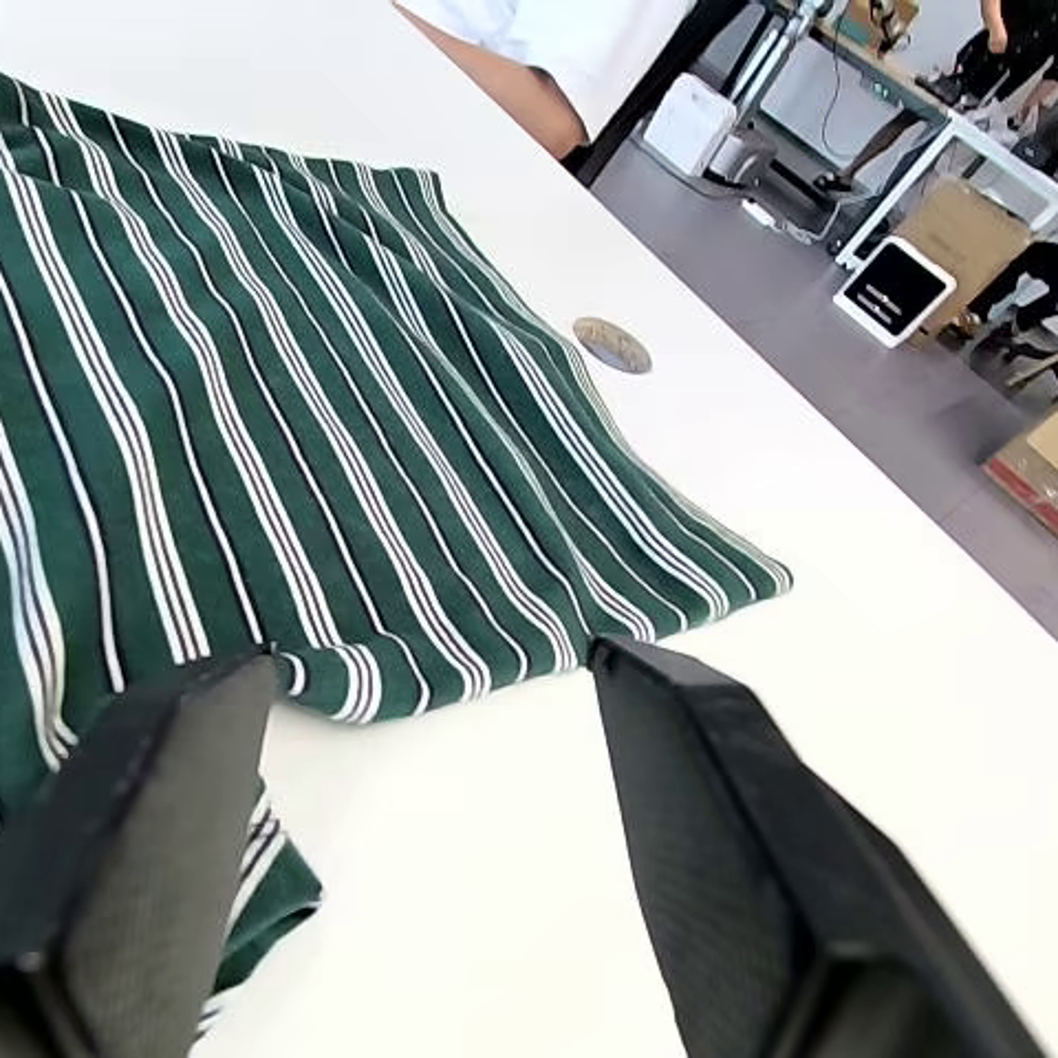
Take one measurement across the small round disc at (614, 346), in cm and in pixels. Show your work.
Physical size ≈ 5.2 cm
Edges: (576, 321), (650, 370)
Apparent size = √((650 − 576)² + (370 − 321)²) = 89 px
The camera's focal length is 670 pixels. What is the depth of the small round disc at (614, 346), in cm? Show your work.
Distance from the camera = focal length × physical size ÷ apparent size = 670 × 5.2 ÷ 89 = 39.1 cm
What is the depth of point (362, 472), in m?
0.243
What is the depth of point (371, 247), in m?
0.329
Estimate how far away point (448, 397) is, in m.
0.292
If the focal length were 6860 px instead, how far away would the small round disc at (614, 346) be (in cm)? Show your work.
Distance from the camera = focal length × physical size ÷ apparent size = 6860 × 5.2 ÷ 89 = 400.8 cm
